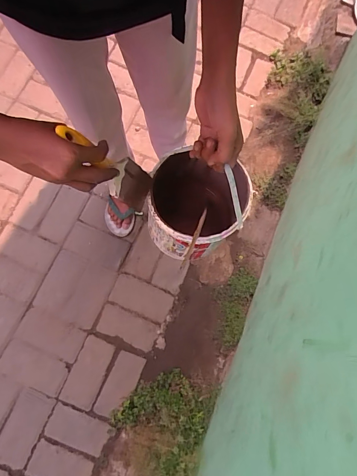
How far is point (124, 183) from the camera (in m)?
0.463
